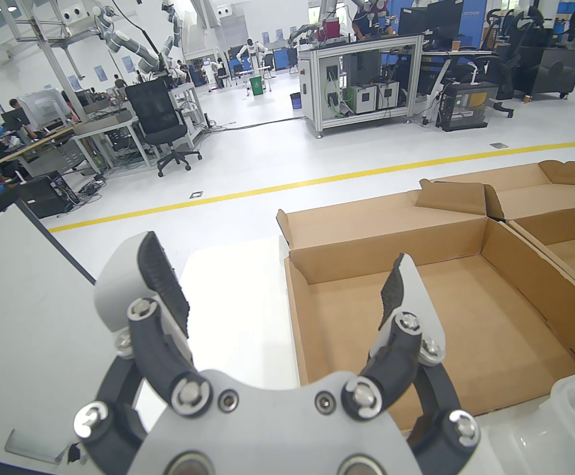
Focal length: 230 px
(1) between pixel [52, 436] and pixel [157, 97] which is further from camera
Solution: pixel [157, 97]
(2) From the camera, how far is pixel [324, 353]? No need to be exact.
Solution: 1 ft
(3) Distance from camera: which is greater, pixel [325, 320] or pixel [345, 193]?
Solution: pixel [345, 193]
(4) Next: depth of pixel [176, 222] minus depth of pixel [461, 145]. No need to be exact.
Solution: -1 ft
